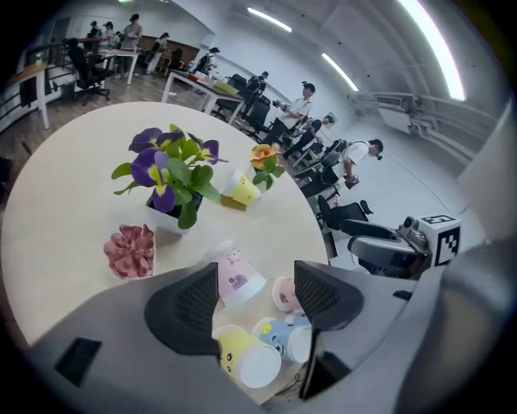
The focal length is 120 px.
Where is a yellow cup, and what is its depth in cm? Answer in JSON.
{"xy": [239, 188], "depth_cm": 26.5}
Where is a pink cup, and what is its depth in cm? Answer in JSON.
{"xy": [241, 280], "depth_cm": 14.1}
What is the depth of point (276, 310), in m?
0.199
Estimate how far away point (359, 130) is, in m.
2.999
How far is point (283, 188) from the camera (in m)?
0.534
